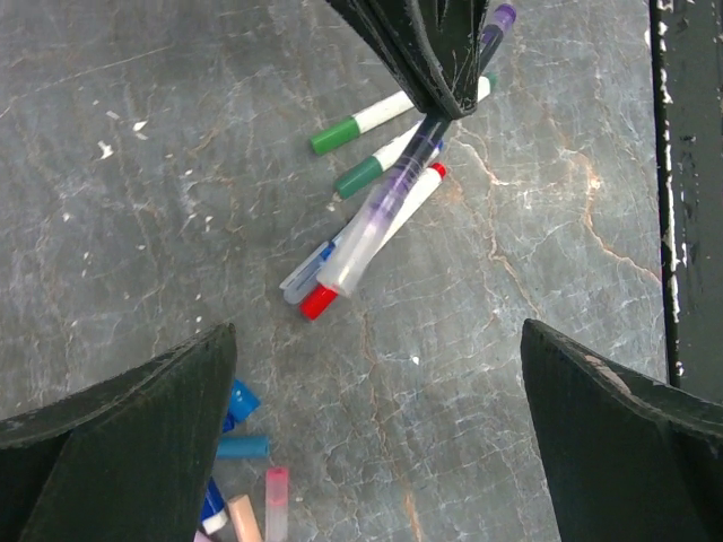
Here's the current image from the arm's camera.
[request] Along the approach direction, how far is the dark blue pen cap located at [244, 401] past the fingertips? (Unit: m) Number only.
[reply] 0.040
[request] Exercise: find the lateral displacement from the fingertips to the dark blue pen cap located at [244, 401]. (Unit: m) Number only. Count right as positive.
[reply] -0.077
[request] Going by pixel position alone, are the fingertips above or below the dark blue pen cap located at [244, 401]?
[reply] above
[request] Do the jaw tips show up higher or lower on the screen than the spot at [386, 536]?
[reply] higher
